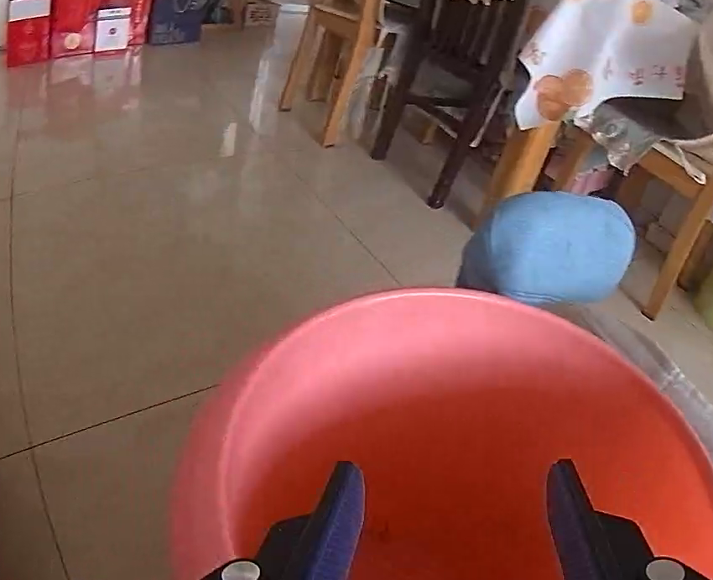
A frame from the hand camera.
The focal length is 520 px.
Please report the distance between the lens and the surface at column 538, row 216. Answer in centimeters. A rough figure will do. 46 cm
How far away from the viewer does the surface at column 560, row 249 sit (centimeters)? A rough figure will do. 48 cm
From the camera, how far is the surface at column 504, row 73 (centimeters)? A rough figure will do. 116 cm
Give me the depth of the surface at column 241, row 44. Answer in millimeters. 2581 mm
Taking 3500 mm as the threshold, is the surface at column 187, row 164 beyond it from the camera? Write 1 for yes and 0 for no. 0
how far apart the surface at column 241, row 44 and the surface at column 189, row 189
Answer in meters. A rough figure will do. 1.69 m
